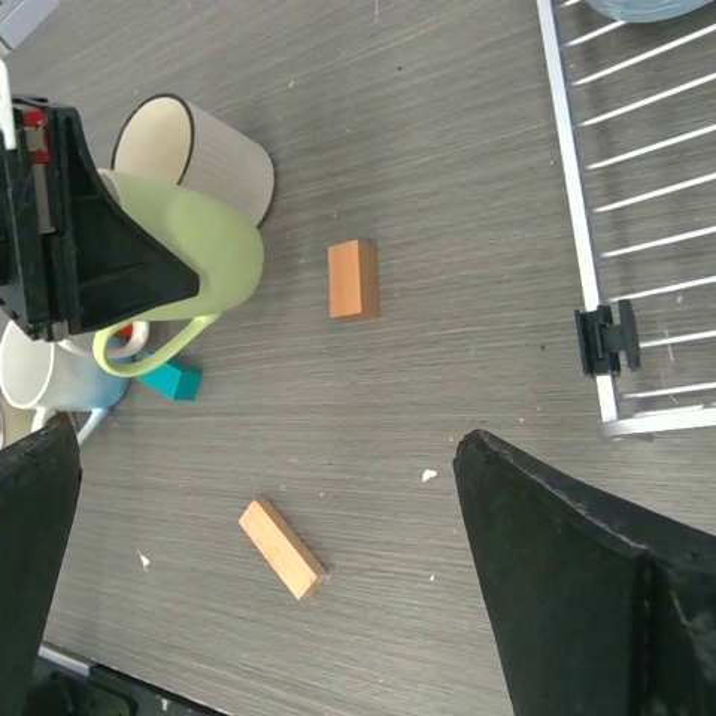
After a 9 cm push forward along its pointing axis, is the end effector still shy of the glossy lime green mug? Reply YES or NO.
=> YES
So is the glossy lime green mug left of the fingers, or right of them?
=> left
